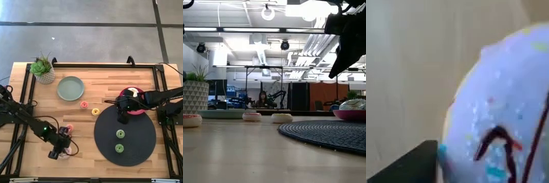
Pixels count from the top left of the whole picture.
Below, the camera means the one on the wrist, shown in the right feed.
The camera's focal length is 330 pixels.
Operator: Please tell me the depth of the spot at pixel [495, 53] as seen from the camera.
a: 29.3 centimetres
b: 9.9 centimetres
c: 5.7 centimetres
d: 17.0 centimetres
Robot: b
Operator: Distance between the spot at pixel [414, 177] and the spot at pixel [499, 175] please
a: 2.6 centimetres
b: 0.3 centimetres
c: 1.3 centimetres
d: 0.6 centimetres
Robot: a
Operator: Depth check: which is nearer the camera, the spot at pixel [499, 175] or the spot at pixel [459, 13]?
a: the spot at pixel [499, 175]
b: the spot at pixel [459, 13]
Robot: a
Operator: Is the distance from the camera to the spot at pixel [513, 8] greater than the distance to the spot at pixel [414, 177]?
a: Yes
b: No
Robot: a
